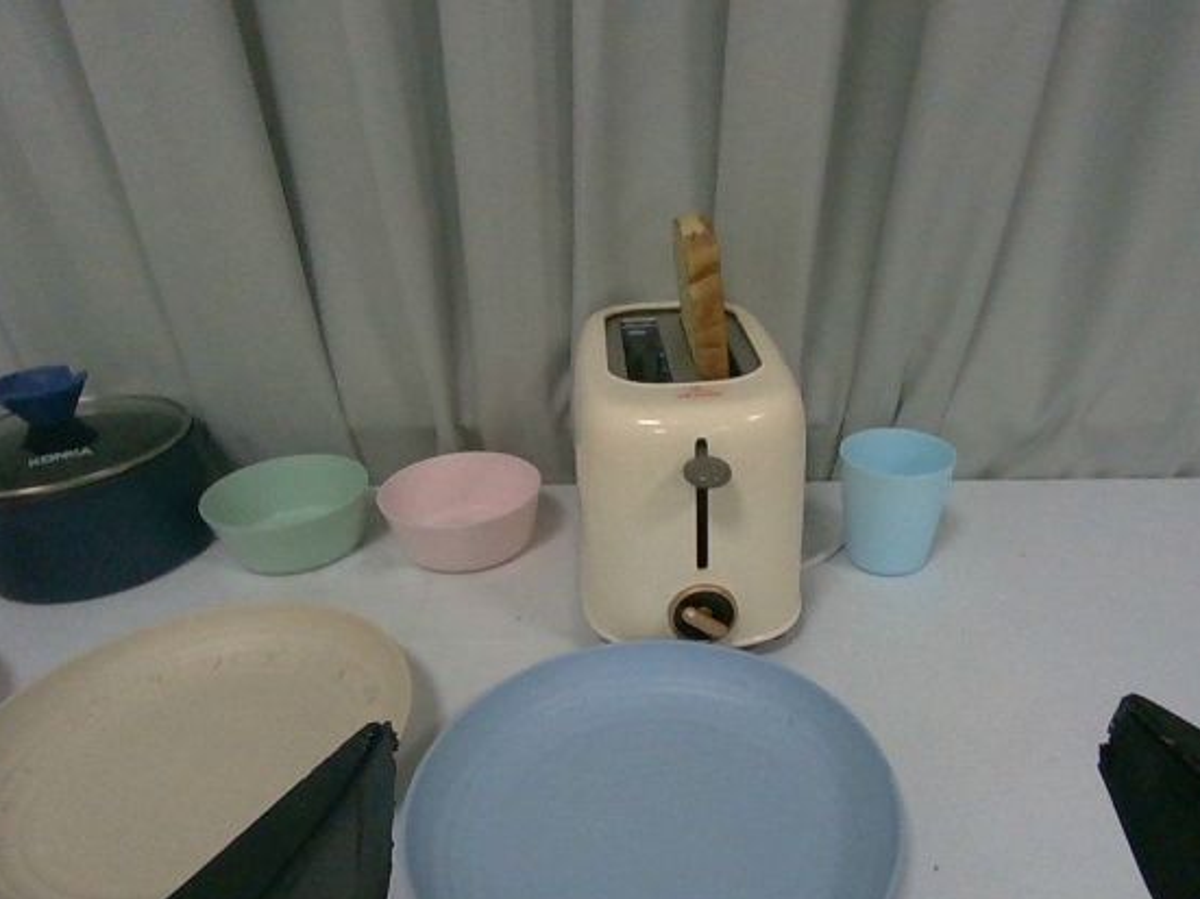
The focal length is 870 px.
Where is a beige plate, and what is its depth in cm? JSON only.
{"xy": [116, 771], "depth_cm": 45.0}
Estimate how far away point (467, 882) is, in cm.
38.0
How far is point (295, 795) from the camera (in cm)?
8.5
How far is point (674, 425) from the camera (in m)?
0.456
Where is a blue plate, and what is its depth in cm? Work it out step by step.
Position in the image: (654, 826)
Edge pixels: (406, 840), (900, 840)
Apparent size = 900 − 406 = 494 px
Physical size ≈ 21.8 cm
Distance = focal length × physical size / apparent size = 870 × 21.8 / 494 = 38.4 cm
